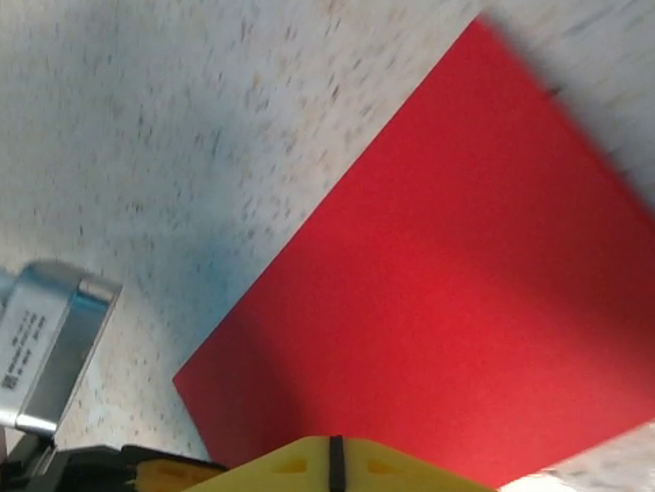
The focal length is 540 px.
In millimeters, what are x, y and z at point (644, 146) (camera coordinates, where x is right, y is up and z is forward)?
(64, 20, 108)

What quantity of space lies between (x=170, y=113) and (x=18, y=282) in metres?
0.106

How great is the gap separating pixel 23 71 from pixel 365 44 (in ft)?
0.842

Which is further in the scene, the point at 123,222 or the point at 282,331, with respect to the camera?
the point at 123,222

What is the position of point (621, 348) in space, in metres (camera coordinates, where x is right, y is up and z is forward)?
(0.064, -0.022, 0.114)

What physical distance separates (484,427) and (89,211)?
0.227m

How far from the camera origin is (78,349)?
0.141 meters

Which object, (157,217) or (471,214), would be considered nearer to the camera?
(471,214)

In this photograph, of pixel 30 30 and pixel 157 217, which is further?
pixel 30 30

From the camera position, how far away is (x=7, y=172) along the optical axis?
354 millimetres

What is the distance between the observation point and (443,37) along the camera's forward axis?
13.6cm

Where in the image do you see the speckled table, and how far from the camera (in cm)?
(165, 83), 22.0 cm

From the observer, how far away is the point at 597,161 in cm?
11.4

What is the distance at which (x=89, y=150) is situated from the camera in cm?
27.1

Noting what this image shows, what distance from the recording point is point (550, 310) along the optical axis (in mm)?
123

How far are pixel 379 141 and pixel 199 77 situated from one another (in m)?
0.090

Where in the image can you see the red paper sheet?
(478, 329)

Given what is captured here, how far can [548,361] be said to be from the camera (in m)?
0.125

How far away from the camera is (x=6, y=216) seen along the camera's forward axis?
363mm
